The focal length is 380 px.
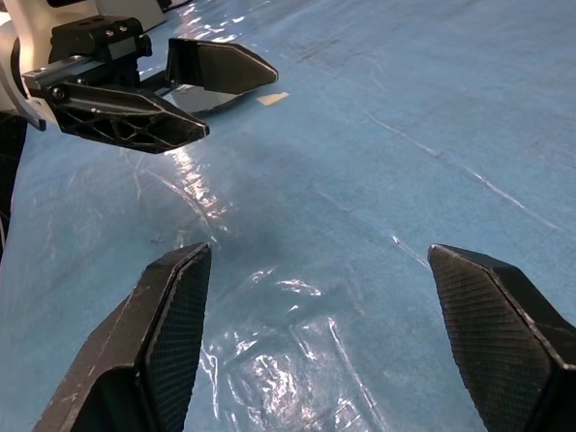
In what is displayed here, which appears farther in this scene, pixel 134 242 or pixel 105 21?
pixel 134 242

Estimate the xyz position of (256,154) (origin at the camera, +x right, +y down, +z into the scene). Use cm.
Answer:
(-2.4, -4.7, 29.6)

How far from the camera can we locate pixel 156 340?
0.211 feet

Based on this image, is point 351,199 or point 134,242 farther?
point 134,242

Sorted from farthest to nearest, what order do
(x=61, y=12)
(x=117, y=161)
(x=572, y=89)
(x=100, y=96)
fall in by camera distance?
(x=117, y=161)
(x=572, y=89)
(x=61, y=12)
(x=100, y=96)

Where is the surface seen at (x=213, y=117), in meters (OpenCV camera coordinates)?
(-0.071, -0.094, 0.366)

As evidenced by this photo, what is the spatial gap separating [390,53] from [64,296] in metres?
0.328

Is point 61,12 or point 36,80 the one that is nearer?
point 36,80

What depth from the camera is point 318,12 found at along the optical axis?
0.499m

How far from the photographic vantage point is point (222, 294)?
8.09 inches

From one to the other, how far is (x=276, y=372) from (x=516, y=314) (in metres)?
0.118

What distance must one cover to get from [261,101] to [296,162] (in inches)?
4.62

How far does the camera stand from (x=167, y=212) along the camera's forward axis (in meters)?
0.278

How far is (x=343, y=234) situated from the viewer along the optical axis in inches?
8.25

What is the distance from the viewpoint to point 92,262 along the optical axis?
0.872ft

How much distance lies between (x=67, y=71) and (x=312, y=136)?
0.167 meters

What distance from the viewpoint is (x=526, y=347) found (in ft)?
0.217

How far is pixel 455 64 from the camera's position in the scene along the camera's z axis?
0.984 ft

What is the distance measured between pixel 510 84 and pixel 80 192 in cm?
35.9

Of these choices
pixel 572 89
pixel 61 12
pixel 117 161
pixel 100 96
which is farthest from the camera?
pixel 117 161

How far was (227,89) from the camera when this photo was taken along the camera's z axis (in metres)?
0.222

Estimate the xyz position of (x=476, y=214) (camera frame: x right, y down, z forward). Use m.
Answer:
(0.094, -0.001, 0.192)
